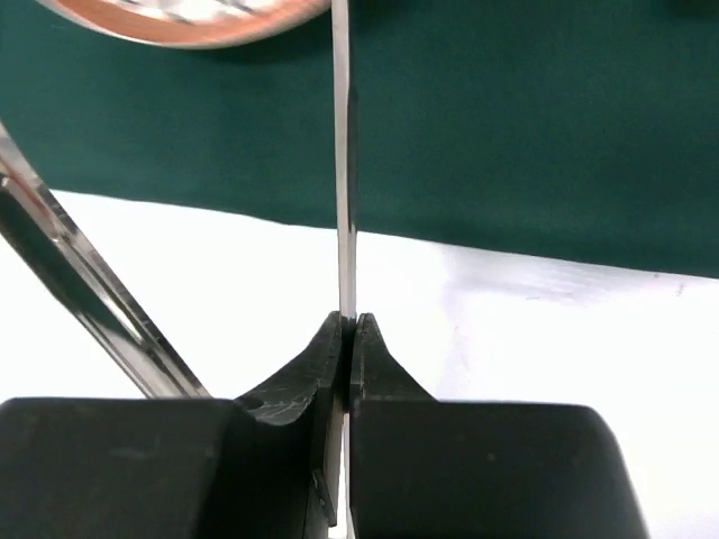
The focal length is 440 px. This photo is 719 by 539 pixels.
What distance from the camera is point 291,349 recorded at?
220 millimetres

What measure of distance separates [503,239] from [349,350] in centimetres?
10.3

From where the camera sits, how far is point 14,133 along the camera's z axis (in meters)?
0.223

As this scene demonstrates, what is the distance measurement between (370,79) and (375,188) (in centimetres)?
4.5

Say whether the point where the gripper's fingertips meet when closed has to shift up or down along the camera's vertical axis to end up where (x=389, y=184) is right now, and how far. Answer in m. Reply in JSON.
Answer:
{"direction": "up", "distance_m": 0.054}

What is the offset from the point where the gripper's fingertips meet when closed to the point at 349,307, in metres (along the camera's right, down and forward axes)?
(-0.003, 0.000, 0.054)

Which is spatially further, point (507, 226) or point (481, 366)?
point (481, 366)

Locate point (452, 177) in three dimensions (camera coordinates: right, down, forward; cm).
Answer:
(3.4, -3.6, 18.1)

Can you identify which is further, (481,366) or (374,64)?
(481,366)

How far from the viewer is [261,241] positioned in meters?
0.213

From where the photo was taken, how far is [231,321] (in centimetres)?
22.4

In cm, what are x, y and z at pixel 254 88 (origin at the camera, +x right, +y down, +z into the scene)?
(-5.0, -7.8, 19.2)

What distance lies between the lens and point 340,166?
0.190m

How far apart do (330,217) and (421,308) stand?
2.30 inches

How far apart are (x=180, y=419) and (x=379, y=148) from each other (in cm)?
16.5

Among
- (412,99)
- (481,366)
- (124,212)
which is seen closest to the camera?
(412,99)

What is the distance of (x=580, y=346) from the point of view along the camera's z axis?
191mm

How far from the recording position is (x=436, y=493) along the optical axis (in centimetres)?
2.9

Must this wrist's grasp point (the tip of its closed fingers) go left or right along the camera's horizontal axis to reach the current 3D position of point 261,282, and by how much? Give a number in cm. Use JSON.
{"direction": "left", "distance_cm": 4.7}

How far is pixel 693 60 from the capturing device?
0.157m

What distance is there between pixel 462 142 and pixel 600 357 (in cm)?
11.0

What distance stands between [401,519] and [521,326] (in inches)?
7.03

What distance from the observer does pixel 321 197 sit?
194mm

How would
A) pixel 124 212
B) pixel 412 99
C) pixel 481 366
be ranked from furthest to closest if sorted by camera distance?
pixel 124 212 > pixel 481 366 > pixel 412 99

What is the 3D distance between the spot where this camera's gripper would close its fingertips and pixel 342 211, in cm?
6.3

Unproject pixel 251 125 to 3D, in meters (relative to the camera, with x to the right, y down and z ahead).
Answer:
(-0.053, -0.063, 0.195)

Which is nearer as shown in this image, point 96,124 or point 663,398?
point 663,398
